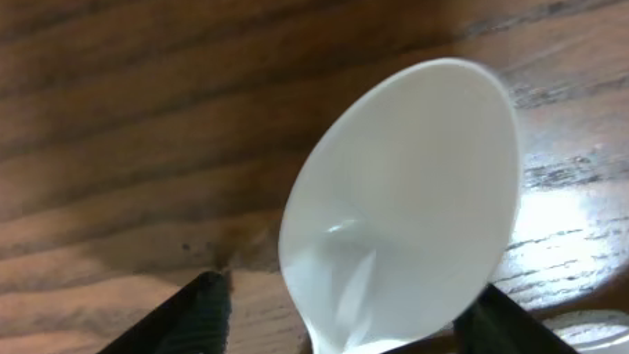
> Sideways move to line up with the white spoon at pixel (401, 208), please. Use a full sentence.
The horizontal offset in the image from the tool tip to the white spoon at pixel (401, 208) is 1.3cm right.
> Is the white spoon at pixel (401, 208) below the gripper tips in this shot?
No.
